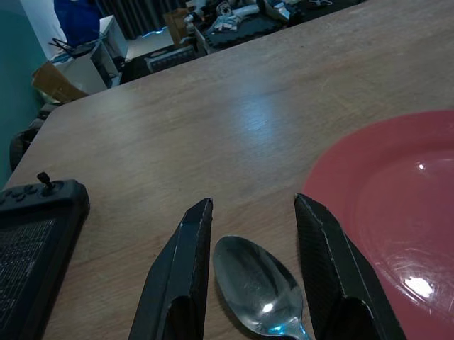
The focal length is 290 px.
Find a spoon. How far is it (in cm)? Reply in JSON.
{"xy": [259, 287], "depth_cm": 15.9}
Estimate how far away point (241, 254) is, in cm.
17.6
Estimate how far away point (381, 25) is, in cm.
43.6
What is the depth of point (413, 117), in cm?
23.7
